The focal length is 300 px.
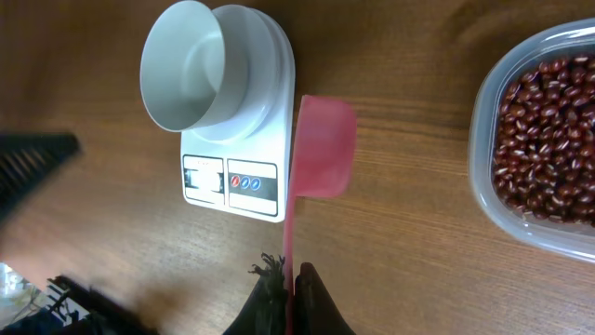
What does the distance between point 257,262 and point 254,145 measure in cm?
13.5

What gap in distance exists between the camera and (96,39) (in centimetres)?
52.0

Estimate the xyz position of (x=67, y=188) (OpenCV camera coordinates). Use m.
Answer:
(-0.443, 0.041, 0.581)

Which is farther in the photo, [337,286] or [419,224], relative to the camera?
[337,286]

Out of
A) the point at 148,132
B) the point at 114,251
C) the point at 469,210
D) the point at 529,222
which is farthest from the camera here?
the point at 114,251

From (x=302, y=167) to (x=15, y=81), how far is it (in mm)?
916

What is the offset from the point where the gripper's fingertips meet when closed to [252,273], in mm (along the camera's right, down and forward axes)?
(-49, 88, 254)

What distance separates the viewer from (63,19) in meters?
0.582

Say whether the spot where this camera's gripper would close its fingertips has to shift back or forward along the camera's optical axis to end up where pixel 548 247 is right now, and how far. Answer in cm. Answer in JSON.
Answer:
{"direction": "forward", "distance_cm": 5.6}

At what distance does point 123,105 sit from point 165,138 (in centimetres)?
12.2

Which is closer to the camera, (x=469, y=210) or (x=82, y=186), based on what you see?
(x=469, y=210)

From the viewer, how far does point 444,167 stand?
0.800 feet

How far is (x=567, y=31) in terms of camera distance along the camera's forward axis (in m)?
0.148

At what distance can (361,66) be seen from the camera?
27.9cm

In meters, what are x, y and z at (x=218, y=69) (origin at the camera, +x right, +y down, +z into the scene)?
(-0.081, -0.102, 0.316)

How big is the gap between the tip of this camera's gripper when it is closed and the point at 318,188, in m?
0.037

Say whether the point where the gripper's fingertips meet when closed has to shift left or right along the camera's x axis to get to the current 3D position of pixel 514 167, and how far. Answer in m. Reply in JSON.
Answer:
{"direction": "right", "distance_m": 0.129}

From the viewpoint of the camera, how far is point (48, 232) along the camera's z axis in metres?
0.629

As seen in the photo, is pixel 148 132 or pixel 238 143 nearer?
pixel 238 143

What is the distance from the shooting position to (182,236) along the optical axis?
0.410 meters

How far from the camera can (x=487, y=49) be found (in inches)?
8.96

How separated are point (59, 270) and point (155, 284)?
0.321m

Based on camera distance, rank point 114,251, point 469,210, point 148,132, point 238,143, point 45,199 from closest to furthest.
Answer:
1. point 469,210
2. point 238,143
3. point 148,132
4. point 114,251
5. point 45,199

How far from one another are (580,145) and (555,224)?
45 millimetres

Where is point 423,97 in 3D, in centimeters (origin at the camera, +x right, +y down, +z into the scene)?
(10.7, -5.8, 25.1)

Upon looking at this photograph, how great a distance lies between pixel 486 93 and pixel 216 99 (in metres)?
0.198

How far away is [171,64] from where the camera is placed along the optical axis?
0.323 meters
